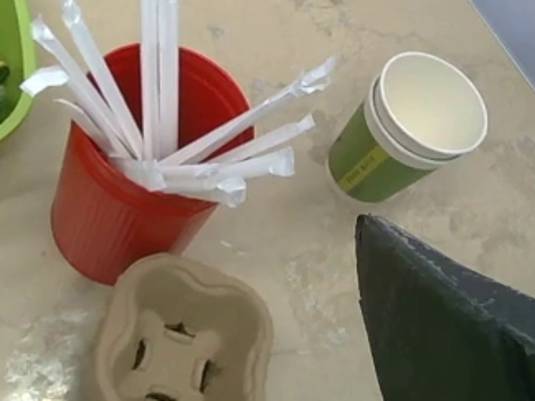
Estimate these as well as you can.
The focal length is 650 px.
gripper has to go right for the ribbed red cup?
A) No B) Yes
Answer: A
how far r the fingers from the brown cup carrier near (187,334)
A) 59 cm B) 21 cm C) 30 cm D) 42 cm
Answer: C
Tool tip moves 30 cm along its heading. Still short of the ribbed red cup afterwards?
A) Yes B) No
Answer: B
